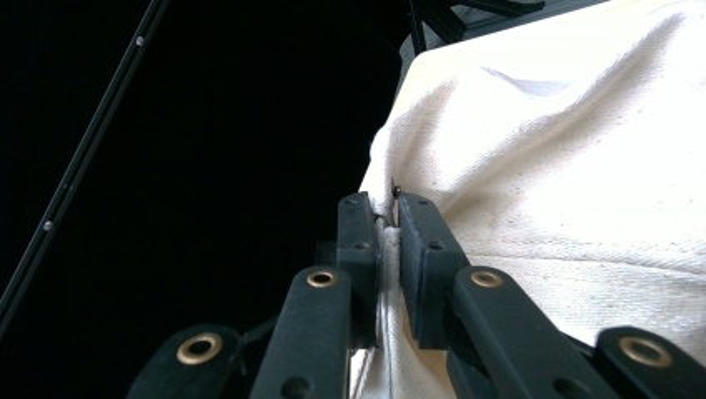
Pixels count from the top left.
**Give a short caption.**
Robot gripper pinching white cloth

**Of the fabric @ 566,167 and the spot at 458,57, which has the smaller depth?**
The fabric @ 566,167.

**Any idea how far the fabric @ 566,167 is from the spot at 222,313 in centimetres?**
Roughly 113.0 centimetres.

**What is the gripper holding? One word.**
Fabric

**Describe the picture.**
A black two-fingered gripper pinches the edge of a white cloth lying on a pale surface, with a dark area to the left.

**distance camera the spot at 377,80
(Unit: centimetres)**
Roughly 130.5 centimetres.

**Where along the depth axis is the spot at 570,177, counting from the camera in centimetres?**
Roughly 16.9 centimetres.

